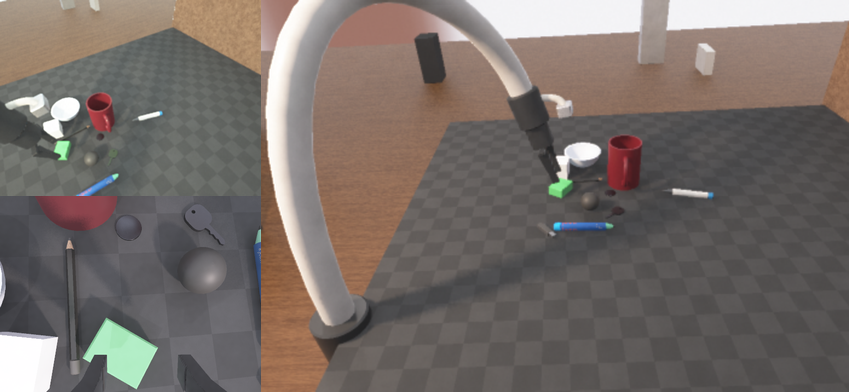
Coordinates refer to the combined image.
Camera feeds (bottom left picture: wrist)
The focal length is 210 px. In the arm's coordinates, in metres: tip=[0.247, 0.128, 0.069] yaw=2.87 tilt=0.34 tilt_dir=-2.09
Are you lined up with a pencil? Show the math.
Pencil: pixel (72, 310)
Going straight down, the gripper lands at: (137, 359)
Error right in the picture ≈ -0.052 m
Error up in the picture ≈ 0.038 m
Picture right, in the arm's axes = (cos(yaw), sin(yaw)) = (cos(2.87), sin(2.87)) = (-0.963, 0.268)
Picture up, in the arm's axes = (-sin(yaw), cos(yaw)) = (-0.268, -0.963)
Move = error right · picture right + error up · picture up = -0.052 · (-0.963, 0.268) + 0.038 · (-0.268, -0.963) = (0.040, -0.051) m
Goal = tip + move = (0.247, 0.128) + (0.040, -0.051) = (0.287, 0.077) m
Length of the move = √(0.040² + (-0.051)²) = 0.065 m
Lined up (within 0.02 m)? 0.065 ≥ 0.02, so no
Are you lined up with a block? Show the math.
Block: pixel (122, 352)
Going straight down, the gripper lands at: (137, 359)
Error right in the picture ≈ -0.011 m
Error up in the picture ≈ 0.005 m
Picture right, in the arm's axes = (cos(yaw), sin(yaw)) = (cos(2.87), sin(2.87)) = (-0.963, 0.268)
Picture up, in the arm's axes = (-sin(yaw), cos(yaw)) = (-0.268, -0.963)
Move = error right · picture right + error up · picture up = -0.011 · (-0.963, 0.268) + 0.005 · (-0.268, -0.963) = (0.009, -0.008) m
Goal = tip + move = (0.247, 0.128) + (0.009, -0.008) = (0.256, 0.120) m
Length of the move = √(0.009² + (-0.008)²) = 0.012 m
Lined up (within 0.02 m)? 0.012 < 0.02, so yes
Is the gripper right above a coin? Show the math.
Coin: pixel (128, 227)
Going straight down, the gripper lands at: (137, 359)
Error right in the picture ≈ -0.004 m
Error up in the picture ≈ 0.118 m
Picture right, in the arm's axes = (cos(yaw), sin(yaw)) = (cos(2.87), sin(2.87)) = (-0.963, 0.268)
Picture up, in the arm's axes = (-sin(yaw), cos(yaw)) = (-0.268, -0.963)
Move = error right · picture right + error up · picture up = -0.004 · (-0.963, 0.268) + 0.118 · (-0.268, -0.963) = (-0.028, -0.115) m
Goal = tip + move = (0.247, 0.128) + (-0.028, -0.115) = (0.219, 0.013) m
Length of the move = √((-0.028)² + (-0.115)²) = 0.118 m
Lined up (within 0.02 m)? 0.118 ≥ 0.02, so no
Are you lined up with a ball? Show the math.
Ball: pixel (202, 270)
Going straight down, the gripper lands at: (137, 359)
Error right in the picture ≈ 0.049 m
Error up in the picture ≈ 0.068 m
Picture right, in the arm's axes = (cos(yaw), sin(yaw)) = (cos(2.87), sin(2.87)) = (-0.963, 0.268)
Picture up, in the arm's axes = (-sin(yaw), cos(yaw)) = (-0.268, -0.963)
Move = error right · picture right + error up · picture up = 0.049 · (-0.963, 0.268) + 0.068 · (-0.268, -0.963) = (-0.065, -0.052) m
Goal = tip + move = (0.247, 0.128) + (-0.065, -0.052) = (0.182, 0.076) m
Length of the move = √((-0.065)² + (-0.052)²) = 0.083 m
Lined up (within 0.02 m)? 0.083 ≥ 0.02, so no
